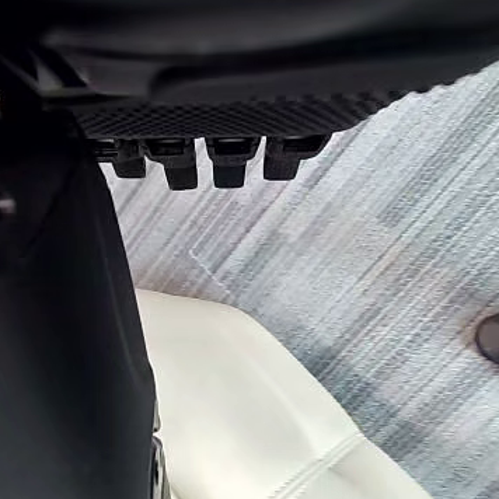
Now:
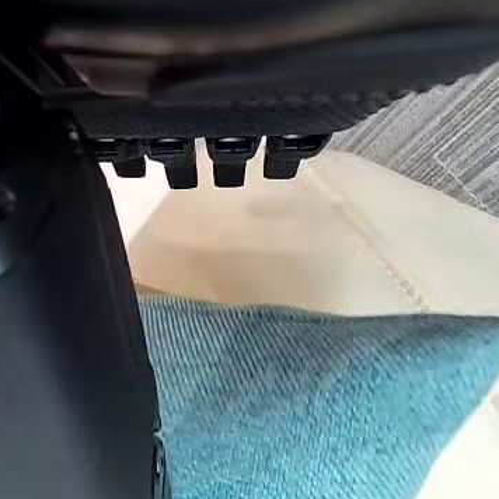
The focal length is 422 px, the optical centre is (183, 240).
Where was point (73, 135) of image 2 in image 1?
on the gripper
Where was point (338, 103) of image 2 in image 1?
on the gripper
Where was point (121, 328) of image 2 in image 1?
on the gripper
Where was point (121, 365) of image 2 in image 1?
on the gripper
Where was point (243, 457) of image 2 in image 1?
out of view
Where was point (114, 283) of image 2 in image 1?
on the gripper
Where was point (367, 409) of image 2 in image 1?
hidden
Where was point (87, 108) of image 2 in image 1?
on the gripper
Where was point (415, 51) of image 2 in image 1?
on the gripper
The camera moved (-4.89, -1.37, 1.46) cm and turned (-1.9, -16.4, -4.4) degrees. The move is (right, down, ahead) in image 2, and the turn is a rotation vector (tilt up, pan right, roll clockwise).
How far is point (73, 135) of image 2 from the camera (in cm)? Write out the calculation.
In image 1: it moves with the camera, so can't triangulate
Depth ≈ 6.4 cm
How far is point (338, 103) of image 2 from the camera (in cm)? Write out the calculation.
In image 1: it moves with the camera, so can't triangulate
Depth ≈ 6.7 cm
